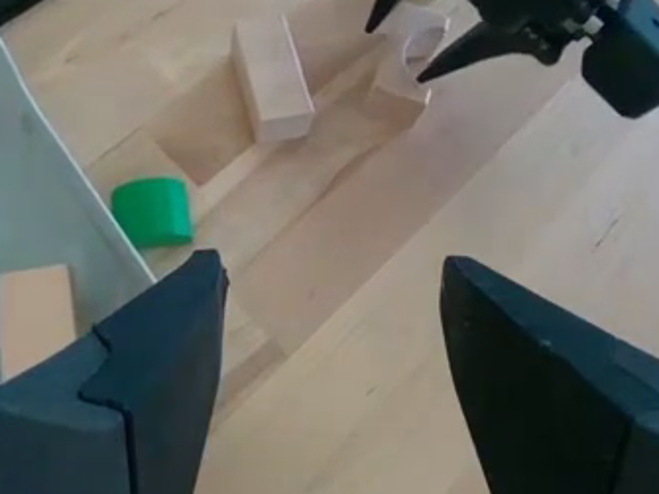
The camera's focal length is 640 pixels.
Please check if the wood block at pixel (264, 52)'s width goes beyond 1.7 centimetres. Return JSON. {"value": true}
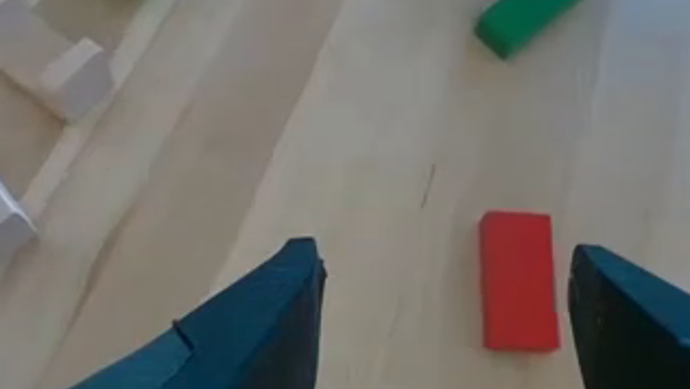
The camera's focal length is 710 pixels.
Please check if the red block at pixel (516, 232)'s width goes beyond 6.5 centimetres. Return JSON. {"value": false}
